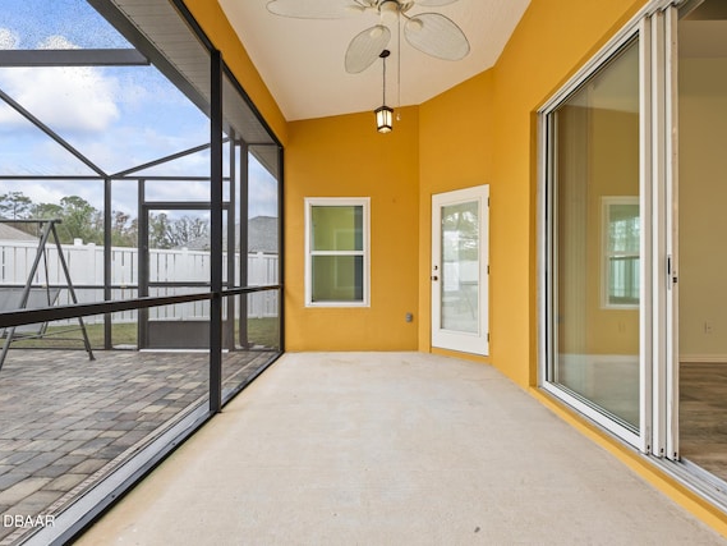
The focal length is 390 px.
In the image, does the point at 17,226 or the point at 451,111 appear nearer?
the point at 17,226

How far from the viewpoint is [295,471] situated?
6.58 ft

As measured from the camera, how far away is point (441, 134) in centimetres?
489

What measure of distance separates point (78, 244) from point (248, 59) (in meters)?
2.19

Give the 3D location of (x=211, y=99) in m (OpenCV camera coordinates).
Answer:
(-1.12, -1.28, 2.86)

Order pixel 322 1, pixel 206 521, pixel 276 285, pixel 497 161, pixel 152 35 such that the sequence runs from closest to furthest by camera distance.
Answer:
pixel 206 521 < pixel 322 1 < pixel 152 35 < pixel 497 161 < pixel 276 285

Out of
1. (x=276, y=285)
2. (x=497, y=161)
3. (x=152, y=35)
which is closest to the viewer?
(x=152, y=35)

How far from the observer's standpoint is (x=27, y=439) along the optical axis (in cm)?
224

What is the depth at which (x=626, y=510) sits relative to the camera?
1.69 m

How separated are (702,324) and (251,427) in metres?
4.94

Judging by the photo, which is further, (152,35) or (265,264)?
(265,264)

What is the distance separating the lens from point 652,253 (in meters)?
2.05

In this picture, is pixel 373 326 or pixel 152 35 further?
pixel 373 326

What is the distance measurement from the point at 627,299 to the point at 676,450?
0.80 meters

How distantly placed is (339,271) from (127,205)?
256 cm

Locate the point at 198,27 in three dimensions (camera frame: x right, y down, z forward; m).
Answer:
(-1.10, -1.64, 2.60)

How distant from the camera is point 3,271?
228 centimetres

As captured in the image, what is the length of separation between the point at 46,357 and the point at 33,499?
2393 millimetres

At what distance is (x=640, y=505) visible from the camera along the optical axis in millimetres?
1726

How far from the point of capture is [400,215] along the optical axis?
518 cm

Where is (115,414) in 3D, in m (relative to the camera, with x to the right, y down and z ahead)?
(-1.73, 0.99, 2.71)

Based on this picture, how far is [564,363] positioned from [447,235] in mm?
2259

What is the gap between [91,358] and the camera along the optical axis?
3.85m
